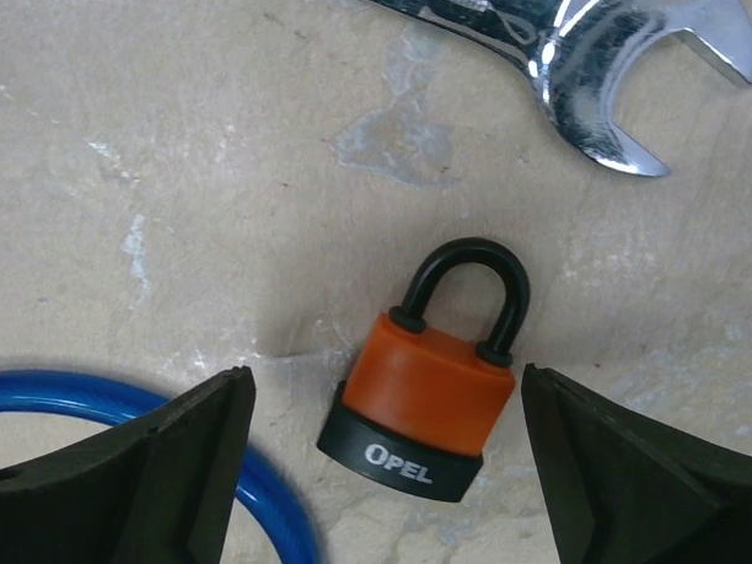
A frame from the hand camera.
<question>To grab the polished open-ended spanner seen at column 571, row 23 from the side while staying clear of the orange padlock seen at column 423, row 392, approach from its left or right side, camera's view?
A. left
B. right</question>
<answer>B</answer>
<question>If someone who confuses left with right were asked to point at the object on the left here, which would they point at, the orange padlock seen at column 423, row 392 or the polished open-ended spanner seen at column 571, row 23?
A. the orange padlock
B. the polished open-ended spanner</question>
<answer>B</answer>
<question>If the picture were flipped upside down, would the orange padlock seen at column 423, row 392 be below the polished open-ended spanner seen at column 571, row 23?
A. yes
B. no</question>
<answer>B</answer>
